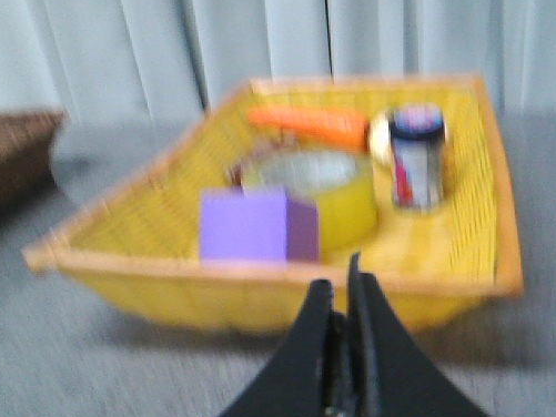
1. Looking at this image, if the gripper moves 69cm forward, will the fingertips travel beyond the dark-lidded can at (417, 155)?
Yes
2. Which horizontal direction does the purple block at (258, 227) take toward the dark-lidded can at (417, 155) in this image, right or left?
right
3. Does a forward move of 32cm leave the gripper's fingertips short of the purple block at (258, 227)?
No
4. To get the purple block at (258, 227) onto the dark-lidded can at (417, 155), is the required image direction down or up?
up
